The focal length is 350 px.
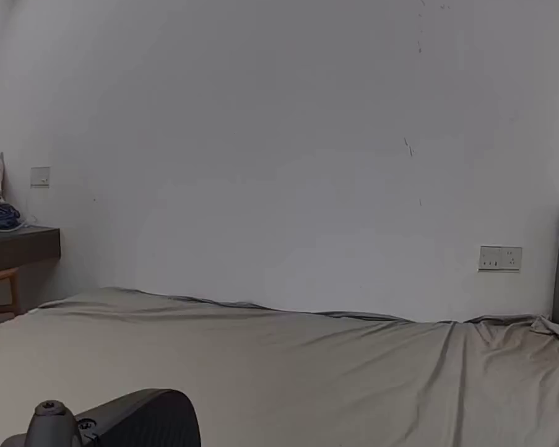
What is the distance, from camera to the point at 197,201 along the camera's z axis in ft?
4.715

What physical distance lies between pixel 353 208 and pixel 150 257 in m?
0.894

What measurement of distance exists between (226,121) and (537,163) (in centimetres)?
124.4

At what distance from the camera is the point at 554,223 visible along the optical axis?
1.070 m

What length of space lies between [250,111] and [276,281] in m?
0.665

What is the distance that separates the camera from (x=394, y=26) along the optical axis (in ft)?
3.931

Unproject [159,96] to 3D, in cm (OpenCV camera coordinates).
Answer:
(-55.0, -53.3, 146.0)

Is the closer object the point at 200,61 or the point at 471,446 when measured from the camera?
the point at 471,446

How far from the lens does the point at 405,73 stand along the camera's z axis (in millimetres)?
1200

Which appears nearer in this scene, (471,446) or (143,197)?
(471,446)

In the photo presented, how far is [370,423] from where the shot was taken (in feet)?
2.035

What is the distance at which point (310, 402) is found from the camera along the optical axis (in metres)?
0.717

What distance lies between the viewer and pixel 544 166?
1070 mm

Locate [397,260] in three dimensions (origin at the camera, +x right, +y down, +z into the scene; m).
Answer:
(0.433, 0.139, 1.255)

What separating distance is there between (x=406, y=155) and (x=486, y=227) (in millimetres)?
414

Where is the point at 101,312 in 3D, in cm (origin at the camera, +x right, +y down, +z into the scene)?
(-67.6, 31.0, 120.6)

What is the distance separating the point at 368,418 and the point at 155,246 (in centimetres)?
115.4

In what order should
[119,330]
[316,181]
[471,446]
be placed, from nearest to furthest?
[471,446], [119,330], [316,181]

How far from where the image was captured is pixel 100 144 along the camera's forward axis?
155.0 centimetres

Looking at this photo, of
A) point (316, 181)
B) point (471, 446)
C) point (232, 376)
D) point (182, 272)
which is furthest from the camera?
point (182, 272)

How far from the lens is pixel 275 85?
1330 millimetres

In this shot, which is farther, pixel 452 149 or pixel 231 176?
pixel 231 176

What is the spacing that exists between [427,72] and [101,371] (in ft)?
4.696
